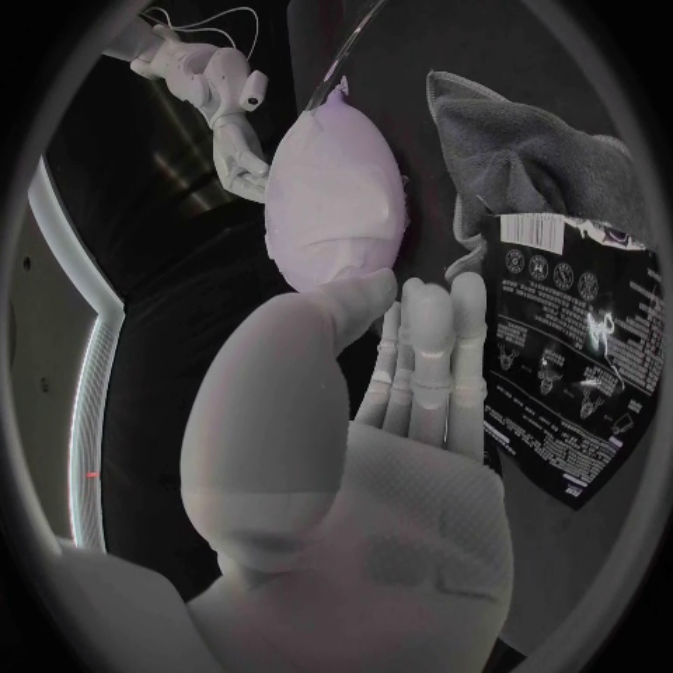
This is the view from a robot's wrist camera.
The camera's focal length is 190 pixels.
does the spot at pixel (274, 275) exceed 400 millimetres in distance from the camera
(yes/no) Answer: yes
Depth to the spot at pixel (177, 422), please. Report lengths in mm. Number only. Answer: 645
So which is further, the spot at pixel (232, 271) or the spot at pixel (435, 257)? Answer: spot at pixel (232, 271)
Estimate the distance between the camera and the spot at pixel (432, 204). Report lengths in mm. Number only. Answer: 159
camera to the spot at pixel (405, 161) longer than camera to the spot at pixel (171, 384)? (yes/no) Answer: no
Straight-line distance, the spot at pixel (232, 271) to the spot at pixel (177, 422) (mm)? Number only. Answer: 696
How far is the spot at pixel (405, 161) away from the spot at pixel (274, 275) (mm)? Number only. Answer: 854
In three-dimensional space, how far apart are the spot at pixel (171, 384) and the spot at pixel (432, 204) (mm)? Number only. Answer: 1114
